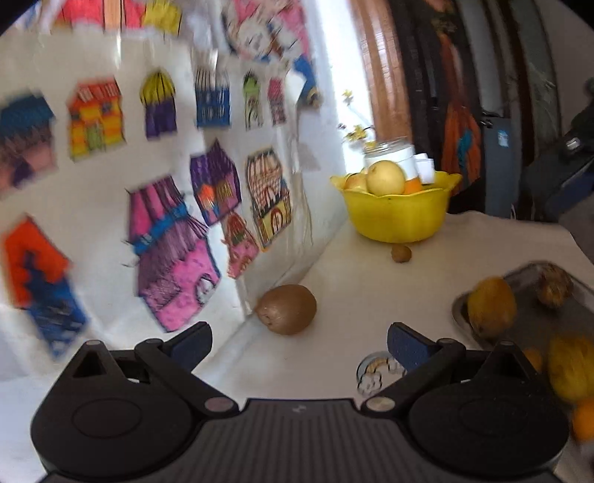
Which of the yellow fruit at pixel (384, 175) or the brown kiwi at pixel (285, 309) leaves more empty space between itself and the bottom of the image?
The yellow fruit.

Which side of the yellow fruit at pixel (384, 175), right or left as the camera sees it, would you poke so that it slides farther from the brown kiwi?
Left.

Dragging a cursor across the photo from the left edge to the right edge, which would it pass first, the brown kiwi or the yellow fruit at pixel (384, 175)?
The brown kiwi.

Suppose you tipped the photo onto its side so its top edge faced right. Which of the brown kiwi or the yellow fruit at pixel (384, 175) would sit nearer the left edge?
The brown kiwi.

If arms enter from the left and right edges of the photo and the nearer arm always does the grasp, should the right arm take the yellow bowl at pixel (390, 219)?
Yes.

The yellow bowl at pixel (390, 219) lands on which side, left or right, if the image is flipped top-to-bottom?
Right.

